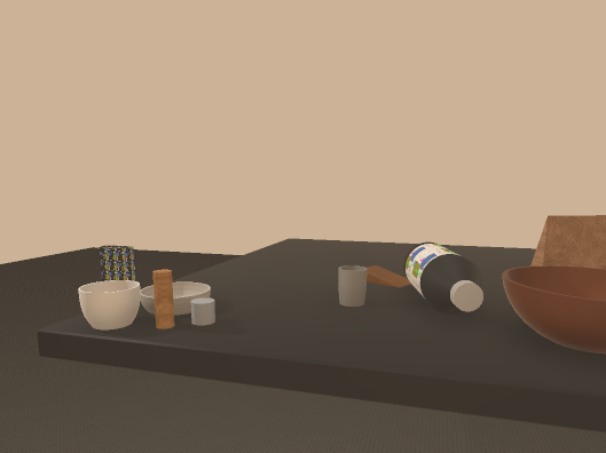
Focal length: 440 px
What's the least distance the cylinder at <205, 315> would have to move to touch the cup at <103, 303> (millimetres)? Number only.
52
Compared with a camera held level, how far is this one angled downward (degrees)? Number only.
6
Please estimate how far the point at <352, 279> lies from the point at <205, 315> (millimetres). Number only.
172
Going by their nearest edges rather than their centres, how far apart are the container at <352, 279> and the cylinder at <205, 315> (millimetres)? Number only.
150
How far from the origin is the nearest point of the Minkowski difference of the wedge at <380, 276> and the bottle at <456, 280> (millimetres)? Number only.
16
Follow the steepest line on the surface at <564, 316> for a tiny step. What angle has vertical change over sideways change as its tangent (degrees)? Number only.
67
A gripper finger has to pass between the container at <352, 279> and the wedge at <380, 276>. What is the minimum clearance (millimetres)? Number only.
96
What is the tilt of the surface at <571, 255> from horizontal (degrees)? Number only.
90
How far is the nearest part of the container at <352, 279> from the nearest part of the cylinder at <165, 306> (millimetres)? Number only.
191
